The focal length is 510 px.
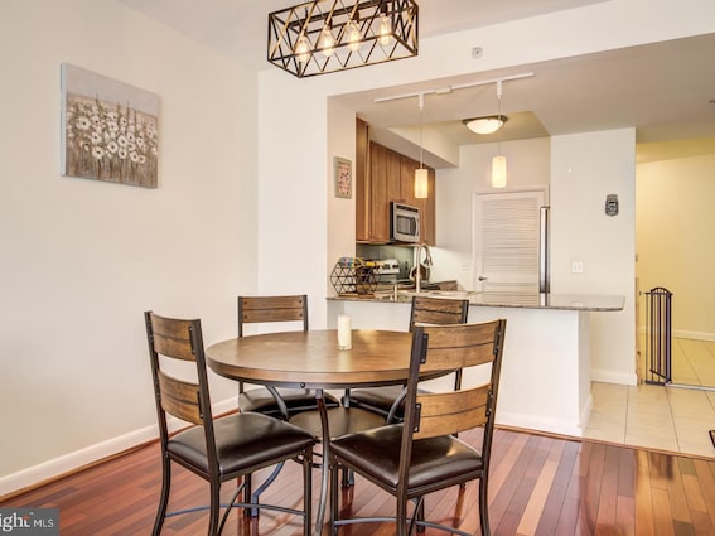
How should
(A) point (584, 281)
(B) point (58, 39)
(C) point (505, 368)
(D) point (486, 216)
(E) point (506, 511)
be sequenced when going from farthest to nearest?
1. (D) point (486, 216)
2. (A) point (584, 281)
3. (C) point (505, 368)
4. (B) point (58, 39)
5. (E) point (506, 511)

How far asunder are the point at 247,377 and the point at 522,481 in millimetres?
1523

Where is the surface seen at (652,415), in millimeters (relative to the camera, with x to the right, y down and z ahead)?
(2046, 1022, 3475)

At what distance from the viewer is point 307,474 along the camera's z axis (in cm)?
183

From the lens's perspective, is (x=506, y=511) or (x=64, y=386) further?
(x=64, y=386)

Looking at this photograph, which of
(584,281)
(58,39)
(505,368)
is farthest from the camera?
(584,281)

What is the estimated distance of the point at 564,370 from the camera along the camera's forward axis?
3072 mm

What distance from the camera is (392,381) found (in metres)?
1.66

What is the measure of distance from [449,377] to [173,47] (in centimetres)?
278

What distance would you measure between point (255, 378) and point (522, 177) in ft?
15.7

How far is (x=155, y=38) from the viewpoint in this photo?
3.06 m

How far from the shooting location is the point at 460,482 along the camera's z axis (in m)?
1.64

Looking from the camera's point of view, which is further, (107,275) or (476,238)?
(476,238)

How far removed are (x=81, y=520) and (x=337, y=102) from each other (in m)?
2.89

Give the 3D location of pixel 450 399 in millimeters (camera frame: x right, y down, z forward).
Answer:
(283, 396, 1538)

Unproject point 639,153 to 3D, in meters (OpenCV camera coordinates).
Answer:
(3.36, -1.36, 5.96)

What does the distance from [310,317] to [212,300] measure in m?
0.69

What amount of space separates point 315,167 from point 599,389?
2.98m

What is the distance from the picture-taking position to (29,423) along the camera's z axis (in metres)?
2.46

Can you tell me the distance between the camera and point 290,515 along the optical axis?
2.17 m

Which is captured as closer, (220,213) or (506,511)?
(506,511)

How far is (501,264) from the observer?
19.2 ft

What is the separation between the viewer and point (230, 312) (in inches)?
143
